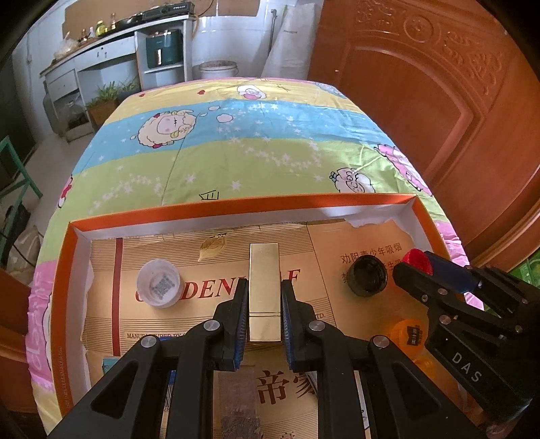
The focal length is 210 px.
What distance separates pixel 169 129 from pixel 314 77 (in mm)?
738

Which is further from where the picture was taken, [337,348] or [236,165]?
[236,165]

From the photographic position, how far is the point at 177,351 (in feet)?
0.209

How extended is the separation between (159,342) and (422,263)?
0.590 ft

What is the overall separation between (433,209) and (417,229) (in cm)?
8.5

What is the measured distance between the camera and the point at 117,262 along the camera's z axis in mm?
125

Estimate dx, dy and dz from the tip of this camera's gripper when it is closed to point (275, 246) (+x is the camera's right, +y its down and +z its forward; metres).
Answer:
(0.006, -0.025, -0.001)

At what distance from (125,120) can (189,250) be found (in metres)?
0.287

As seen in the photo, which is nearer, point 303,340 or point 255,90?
point 303,340

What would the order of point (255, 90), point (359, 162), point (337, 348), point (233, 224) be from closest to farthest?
point (337, 348)
point (233, 224)
point (359, 162)
point (255, 90)

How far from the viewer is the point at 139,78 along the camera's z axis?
35.94 inches

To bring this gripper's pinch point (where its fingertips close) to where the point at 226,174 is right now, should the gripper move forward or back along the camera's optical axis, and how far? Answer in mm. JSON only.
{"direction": "forward", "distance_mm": 57}

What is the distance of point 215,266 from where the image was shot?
13.6 centimetres

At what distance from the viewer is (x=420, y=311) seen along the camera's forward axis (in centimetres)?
12.9

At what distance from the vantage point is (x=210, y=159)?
197mm

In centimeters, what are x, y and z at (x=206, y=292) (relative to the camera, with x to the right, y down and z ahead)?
(-3.9, 3.9, 12.6)

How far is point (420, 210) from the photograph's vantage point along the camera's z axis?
15.6 cm

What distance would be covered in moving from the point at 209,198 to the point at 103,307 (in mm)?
124

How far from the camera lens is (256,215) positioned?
5.66 inches

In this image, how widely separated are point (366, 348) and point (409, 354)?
0.267 ft

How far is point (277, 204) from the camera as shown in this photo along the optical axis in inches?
5.47

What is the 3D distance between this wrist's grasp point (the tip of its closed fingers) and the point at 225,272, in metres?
0.028

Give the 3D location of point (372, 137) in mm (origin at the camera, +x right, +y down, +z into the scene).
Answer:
(165, -146, 271)

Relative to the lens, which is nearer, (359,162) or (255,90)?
(359,162)

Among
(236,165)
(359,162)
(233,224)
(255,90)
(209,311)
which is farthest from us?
(255,90)

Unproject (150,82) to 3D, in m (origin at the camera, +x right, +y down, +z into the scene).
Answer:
(-0.851, -1.082, 1.052)

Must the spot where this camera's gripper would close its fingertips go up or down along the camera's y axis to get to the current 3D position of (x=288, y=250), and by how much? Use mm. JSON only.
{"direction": "up", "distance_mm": 21}
